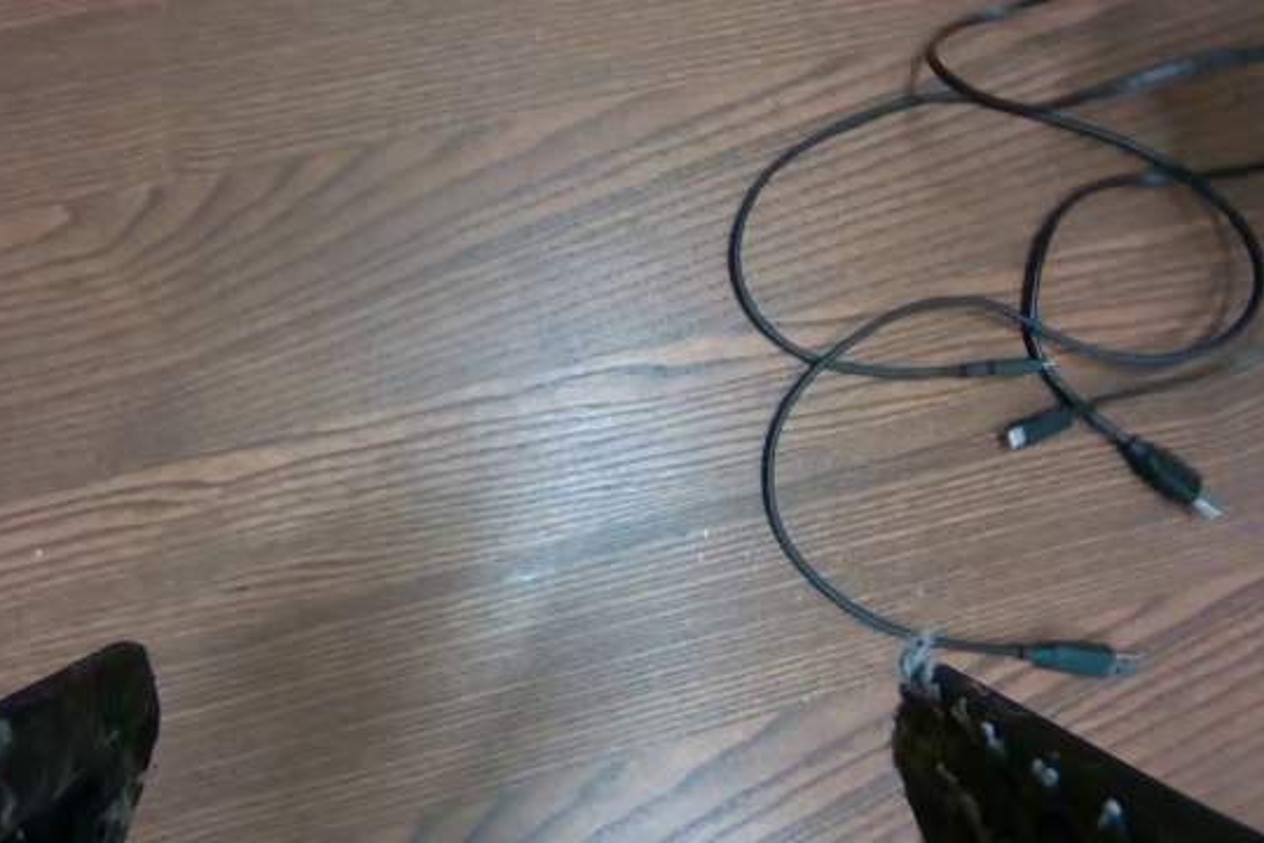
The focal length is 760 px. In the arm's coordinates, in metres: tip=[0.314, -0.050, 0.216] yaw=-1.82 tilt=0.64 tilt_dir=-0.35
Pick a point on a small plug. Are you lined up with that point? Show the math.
Small plug: at (1173, 478)
Where the gripper would land if lowered straight down: (492, 600)
Error right in the picture ≈ 0.309 m
Error up in the picture ≈ 0.056 m
Picture right, in the arm's axes = (cos(yaw), sin(yaw)) = (cos(-1.82), sin(-1.82)) = (-0.247, -0.969)
Picture up, in the arm's axes = (-sin(yaw), cos(yaw)) = (0.969, -0.247)
Move = error right · picture right + error up · picture up = 0.309 · (-0.247, -0.969) + 0.056 · (0.969, -0.247) = (-0.022, -0.313) m
New position = tip + move = (0.314, -0.050) + (-0.022, -0.313) = (0.292, -0.363) m
Distance to move = √((-0.022)² + (-0.313)²) = 0.314 m
Lined up (within 0.02 m)? 0.314 ≥ 0.02, so no
